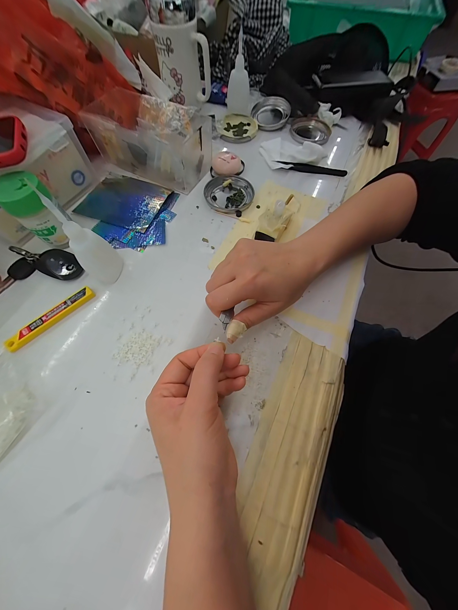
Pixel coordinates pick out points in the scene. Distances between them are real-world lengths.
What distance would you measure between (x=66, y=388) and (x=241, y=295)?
0.687 feet

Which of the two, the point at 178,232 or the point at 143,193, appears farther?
the point at 143,193

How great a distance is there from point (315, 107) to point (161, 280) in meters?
0.464

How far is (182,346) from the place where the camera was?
23.6 cm

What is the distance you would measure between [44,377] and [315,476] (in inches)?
11.46

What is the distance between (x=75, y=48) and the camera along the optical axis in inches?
10.20

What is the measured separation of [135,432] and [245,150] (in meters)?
0.467

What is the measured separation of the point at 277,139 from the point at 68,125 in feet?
1.102

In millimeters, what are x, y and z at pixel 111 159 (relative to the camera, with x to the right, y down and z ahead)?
(-203, -251, 353)

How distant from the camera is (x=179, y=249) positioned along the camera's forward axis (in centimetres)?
29.4

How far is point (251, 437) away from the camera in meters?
0.204

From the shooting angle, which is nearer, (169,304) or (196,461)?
(196,461)

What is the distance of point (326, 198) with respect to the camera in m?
0.339

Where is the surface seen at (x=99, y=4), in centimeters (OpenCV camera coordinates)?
(-27.5, -63.9, 43.5)

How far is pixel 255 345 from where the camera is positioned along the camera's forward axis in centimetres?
24.0

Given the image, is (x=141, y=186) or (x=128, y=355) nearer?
(x=128, y=355)

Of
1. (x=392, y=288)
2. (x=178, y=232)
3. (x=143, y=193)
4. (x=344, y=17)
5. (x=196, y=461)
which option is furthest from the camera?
(x=392, y=288)

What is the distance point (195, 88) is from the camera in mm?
394

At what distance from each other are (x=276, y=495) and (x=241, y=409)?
0.074m

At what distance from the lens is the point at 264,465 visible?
0.193 meters

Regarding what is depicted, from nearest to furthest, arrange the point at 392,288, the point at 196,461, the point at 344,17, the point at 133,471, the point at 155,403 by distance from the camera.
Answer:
the point at 196,461
the point at 155,403
the point at 133,471
the point at 344,17
the point at 392,288

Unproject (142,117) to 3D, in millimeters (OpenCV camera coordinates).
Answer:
(-141, -307, 334)

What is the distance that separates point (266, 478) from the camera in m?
0.189
